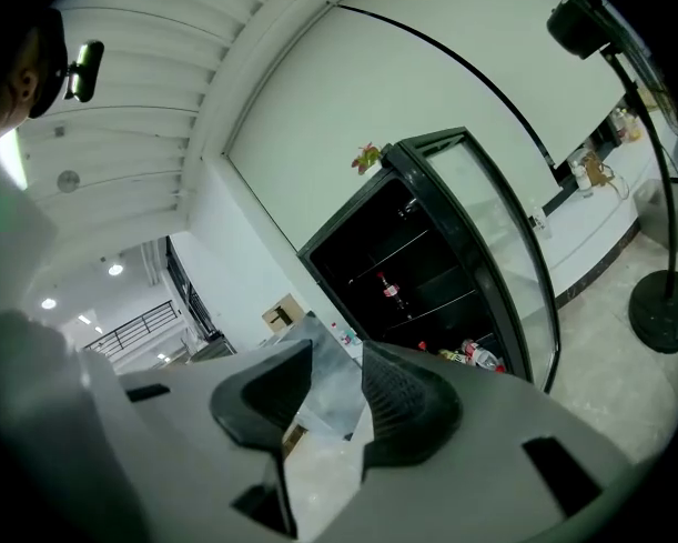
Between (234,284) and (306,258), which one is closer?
(306,258)

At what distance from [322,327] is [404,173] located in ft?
3.73

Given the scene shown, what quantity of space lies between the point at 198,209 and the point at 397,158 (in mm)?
2306

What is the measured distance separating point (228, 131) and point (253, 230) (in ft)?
3.75

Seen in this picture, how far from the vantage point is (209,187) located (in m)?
1.32

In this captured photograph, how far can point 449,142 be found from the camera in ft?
1.01

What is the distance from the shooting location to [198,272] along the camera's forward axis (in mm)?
2206

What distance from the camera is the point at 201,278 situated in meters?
2.19

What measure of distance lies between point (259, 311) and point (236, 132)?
1.84 meters

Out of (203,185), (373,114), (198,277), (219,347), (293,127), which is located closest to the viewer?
(373,114)

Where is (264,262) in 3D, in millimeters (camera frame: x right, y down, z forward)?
(-604, -69, 1287)

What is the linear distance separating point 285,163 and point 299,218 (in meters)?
0.44

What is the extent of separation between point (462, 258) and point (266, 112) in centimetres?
168.5

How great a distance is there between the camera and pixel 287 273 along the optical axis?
1.24m

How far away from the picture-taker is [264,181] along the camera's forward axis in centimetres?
125.3

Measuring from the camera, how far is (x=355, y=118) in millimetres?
768

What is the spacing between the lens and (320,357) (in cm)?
105.3

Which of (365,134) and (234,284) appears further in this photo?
(234,284)

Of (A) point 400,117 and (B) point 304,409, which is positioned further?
(B) point 304,409

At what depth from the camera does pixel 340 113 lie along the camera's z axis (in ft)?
2.59

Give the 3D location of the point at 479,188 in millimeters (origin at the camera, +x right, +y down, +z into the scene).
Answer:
(422, -242, 377)

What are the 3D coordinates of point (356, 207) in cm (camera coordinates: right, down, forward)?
(4.1, -14.7, 36.4)

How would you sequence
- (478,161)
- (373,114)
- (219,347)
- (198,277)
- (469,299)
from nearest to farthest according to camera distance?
1. (478,161)
2. (469,299)
3. (373,114)
4. (219,347)
5. (198,277)
